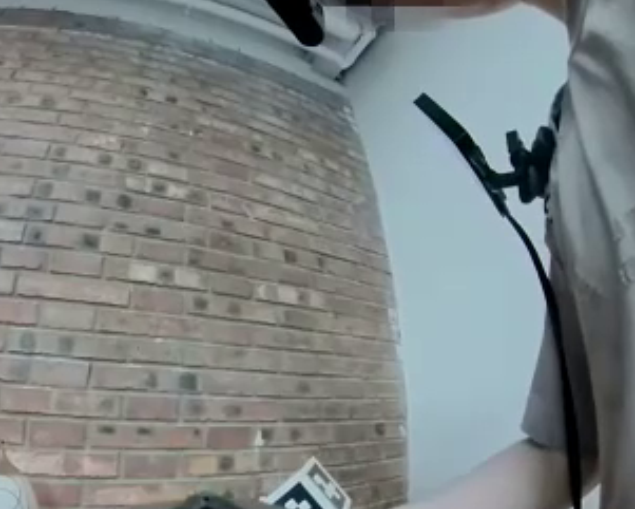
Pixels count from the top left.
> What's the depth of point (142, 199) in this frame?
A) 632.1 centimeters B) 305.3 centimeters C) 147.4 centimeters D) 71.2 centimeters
D) 71.2 centimeters
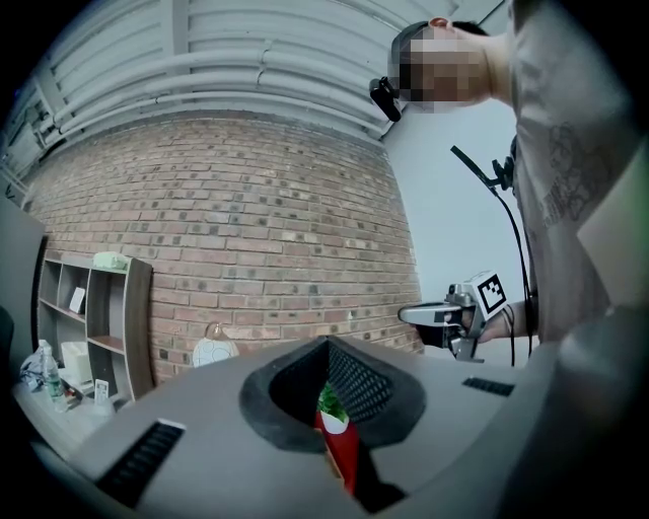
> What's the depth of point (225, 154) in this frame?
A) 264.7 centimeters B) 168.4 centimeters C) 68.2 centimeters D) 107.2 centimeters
C) 68.2 centimeters
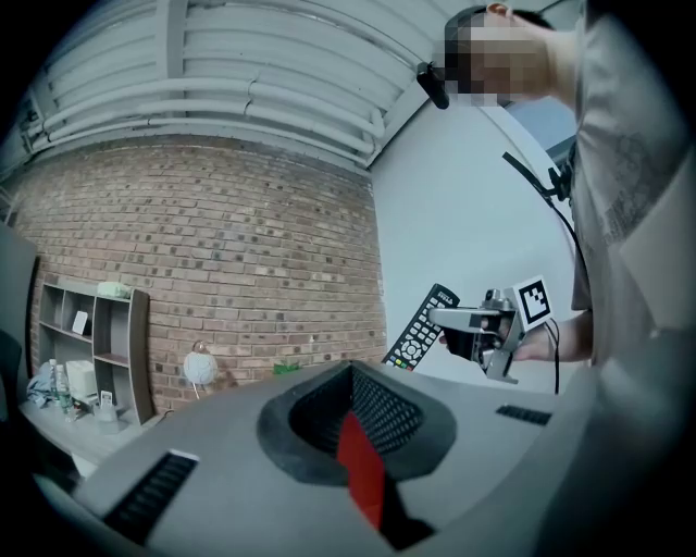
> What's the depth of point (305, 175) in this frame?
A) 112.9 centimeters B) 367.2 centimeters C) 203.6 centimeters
A) 112.9 centimeters
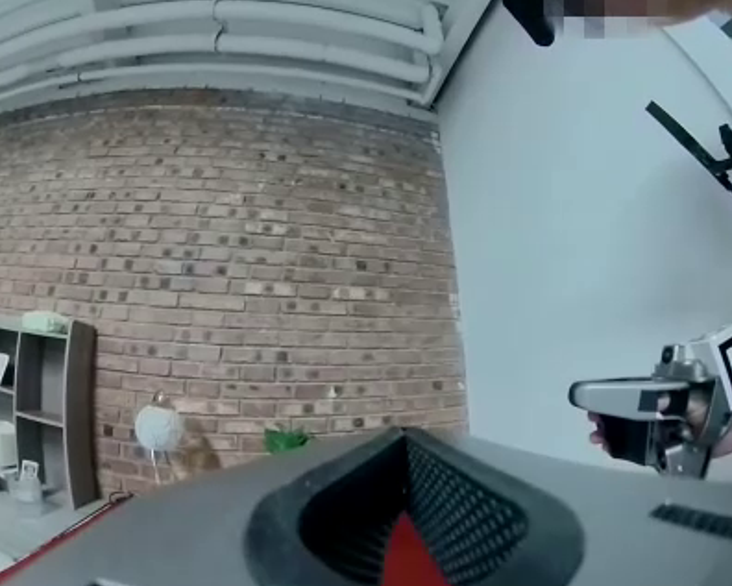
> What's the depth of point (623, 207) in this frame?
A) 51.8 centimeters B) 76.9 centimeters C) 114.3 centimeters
A) 51.8 centimeters
